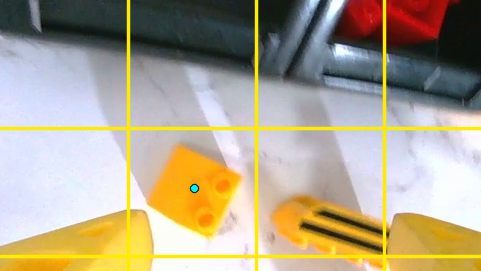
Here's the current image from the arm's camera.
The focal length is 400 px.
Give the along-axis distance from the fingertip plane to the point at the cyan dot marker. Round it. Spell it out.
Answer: Three inches.
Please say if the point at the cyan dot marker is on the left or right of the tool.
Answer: Left.
